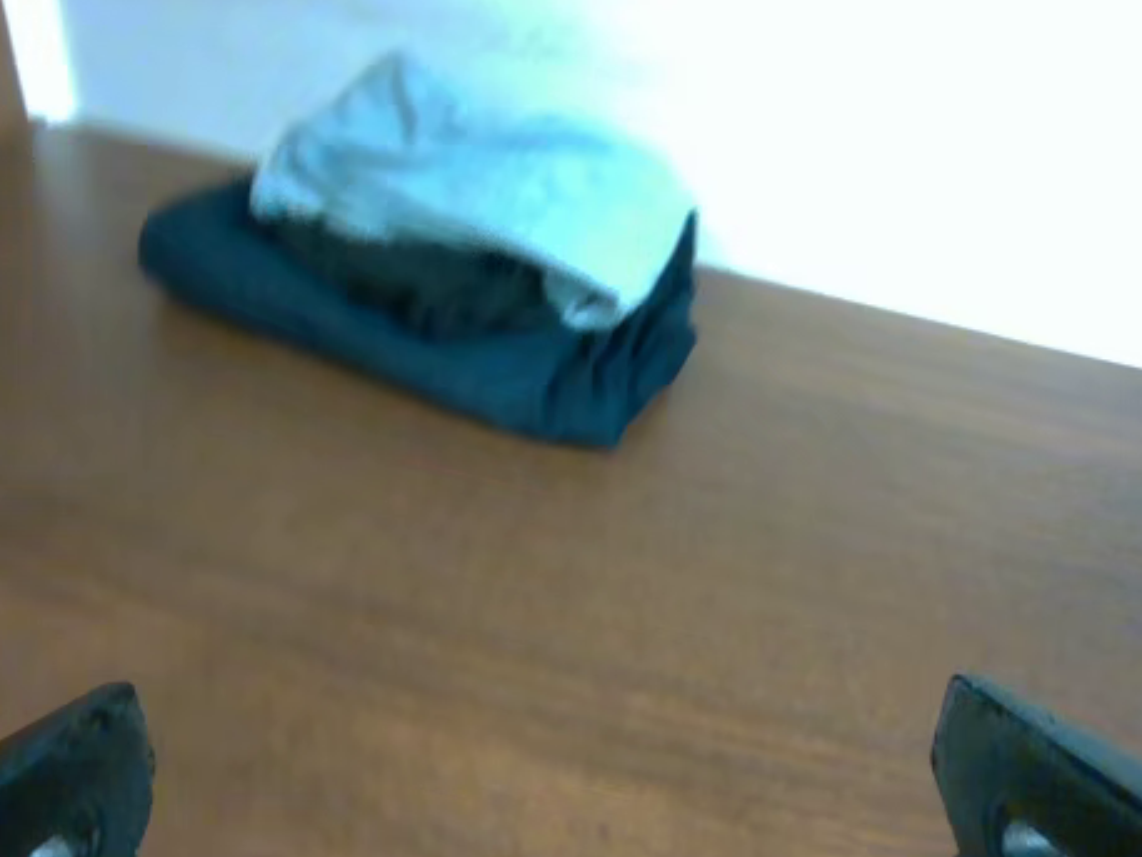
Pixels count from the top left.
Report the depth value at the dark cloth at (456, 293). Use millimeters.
390 mm
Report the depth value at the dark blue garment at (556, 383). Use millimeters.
382 mm
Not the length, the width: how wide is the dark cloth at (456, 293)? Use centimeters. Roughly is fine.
4 cm
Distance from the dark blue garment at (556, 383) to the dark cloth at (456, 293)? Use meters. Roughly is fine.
0.07 m
